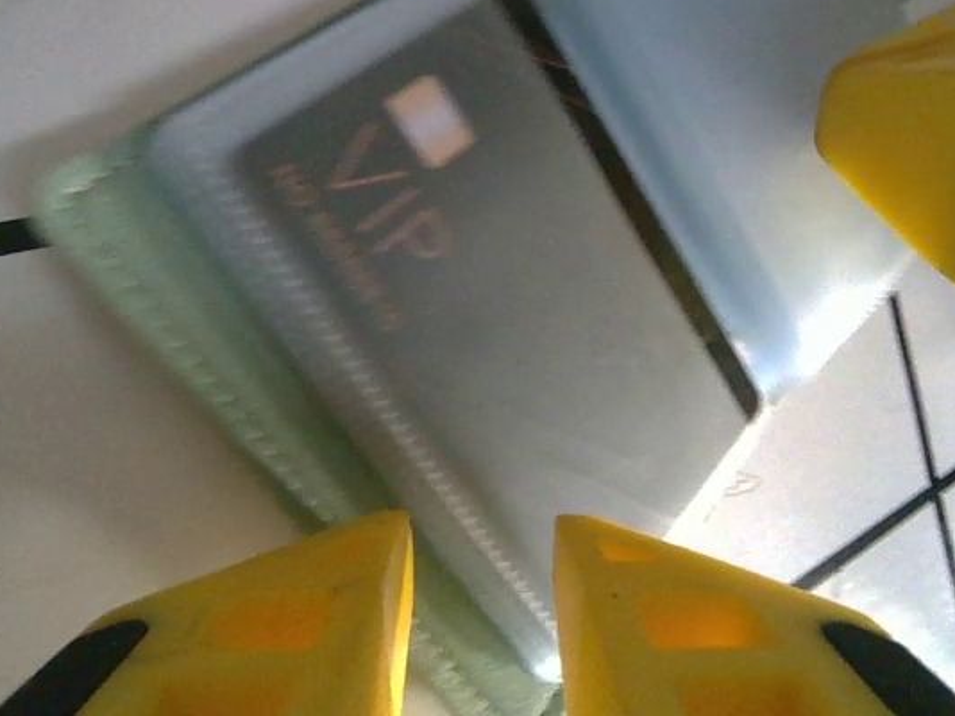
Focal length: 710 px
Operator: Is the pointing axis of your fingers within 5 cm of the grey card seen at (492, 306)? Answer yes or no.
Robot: Yes
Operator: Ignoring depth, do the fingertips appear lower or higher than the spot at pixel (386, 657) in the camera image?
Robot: Higher
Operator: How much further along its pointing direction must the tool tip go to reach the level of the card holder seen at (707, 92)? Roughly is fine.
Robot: 6 cm
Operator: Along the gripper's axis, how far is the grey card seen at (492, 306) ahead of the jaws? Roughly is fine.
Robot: 2 cm
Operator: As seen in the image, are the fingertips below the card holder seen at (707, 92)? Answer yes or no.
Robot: Yes
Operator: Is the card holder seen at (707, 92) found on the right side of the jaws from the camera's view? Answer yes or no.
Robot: Yes
